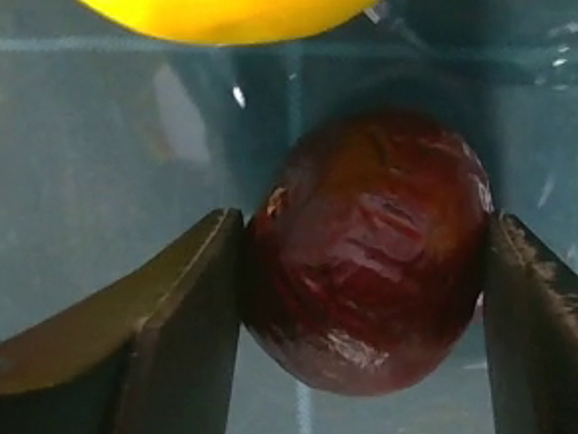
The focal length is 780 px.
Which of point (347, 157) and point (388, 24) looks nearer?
point (347, 157)

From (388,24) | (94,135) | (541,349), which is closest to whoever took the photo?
(541,349)

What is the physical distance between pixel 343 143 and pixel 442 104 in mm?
37

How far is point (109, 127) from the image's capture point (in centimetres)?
18.2

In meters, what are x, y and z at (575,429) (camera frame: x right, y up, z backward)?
(0.027, -0.020, -0.074)

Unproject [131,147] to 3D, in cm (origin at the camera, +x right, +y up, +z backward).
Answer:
(-3.6, 1.6, -18.3)

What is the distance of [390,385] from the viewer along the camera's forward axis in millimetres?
135

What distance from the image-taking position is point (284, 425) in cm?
20.3

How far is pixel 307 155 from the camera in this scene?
0.454 feet

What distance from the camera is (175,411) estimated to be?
0.094 metres

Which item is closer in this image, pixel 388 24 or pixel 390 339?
pixel 390 339

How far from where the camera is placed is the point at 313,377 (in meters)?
0.136

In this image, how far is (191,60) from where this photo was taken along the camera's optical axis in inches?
6.74

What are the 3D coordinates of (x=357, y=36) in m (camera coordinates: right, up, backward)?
(0.014, 0.038, -0.161)

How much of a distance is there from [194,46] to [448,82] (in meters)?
0.056

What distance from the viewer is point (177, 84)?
174mm

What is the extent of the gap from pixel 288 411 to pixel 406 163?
9.2cm

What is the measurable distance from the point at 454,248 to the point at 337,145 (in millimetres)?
27

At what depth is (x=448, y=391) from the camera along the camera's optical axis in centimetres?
18.9

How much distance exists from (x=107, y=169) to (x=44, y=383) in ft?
0.413

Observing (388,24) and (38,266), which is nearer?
(388,24)

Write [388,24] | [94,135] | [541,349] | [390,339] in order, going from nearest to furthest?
[541,349], [390,339], [388,24], [94,135]

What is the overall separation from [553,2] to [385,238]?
0.064 meters
